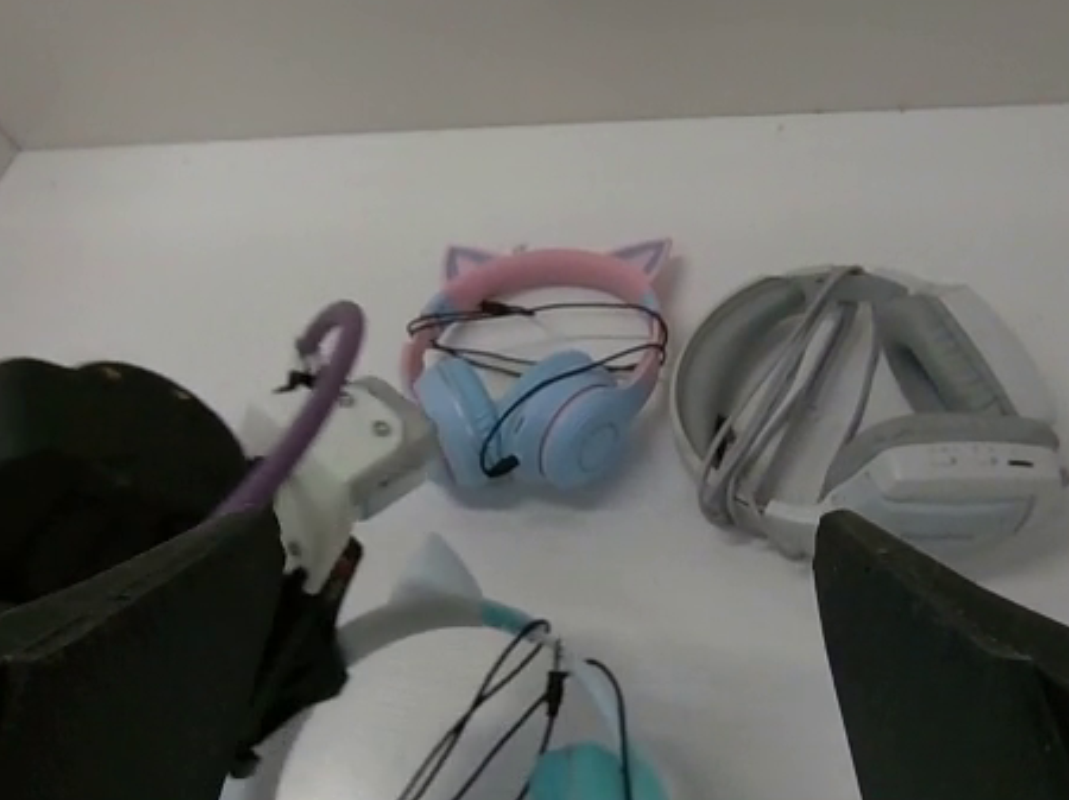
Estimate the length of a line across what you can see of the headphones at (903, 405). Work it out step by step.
Real size ≈ 20.5 cm
Endpoints: (674, 421), (1048, 395)
Size in pixels = √((1048 - 674)² + (421 - 395)²) = 375 px
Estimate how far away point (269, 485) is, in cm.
26.8
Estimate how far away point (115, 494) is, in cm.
23.3
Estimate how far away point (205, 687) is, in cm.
12.1
